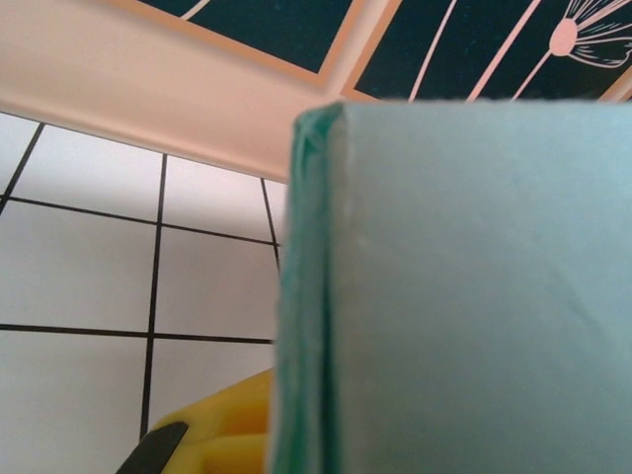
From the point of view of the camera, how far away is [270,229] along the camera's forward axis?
365 mm

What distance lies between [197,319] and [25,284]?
0.10 meters

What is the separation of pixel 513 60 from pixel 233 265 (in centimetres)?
37.2

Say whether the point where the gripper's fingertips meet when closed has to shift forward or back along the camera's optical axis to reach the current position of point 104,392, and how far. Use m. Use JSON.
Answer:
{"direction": "forward", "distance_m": 0.114}

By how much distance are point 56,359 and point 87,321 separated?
27 millimetres

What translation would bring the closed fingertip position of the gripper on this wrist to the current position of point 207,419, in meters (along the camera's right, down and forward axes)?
(-0.020, -0.003, -0.026)

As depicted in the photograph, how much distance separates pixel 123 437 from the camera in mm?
197

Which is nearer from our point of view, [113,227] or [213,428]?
[213,428]

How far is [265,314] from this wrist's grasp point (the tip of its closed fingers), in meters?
0.20

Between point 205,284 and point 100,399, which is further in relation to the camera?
point 205,284

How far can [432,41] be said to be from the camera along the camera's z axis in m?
0.39

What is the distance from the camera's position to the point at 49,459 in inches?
7.02

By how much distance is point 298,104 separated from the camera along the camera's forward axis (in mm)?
406

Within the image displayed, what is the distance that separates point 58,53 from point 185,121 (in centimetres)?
11.5

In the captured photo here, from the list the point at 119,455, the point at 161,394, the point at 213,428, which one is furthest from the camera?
the point at 161,394

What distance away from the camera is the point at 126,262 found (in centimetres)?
27.1

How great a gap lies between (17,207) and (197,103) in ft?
0.61

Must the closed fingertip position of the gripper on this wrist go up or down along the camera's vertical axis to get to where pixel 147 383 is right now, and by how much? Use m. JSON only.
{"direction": "down", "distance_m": 0.048}

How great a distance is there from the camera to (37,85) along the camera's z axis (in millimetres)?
341

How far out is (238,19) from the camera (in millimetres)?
340

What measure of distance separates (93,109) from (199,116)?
3.79 inches

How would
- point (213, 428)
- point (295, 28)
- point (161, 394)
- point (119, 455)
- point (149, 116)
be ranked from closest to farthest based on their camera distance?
point (213, 428)
point (119, 455)
point (161, 394)
point (295, 28)
point (149, 116)

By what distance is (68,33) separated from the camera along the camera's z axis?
320 mm

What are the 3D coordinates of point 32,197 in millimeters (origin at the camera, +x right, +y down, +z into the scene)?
(-200, -30, 273)

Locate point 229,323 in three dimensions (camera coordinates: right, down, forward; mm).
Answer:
(-59, 59, 274)

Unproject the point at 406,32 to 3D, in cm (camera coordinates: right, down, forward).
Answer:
(9.0, -20.2, 37.8)

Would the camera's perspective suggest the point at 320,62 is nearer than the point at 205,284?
No
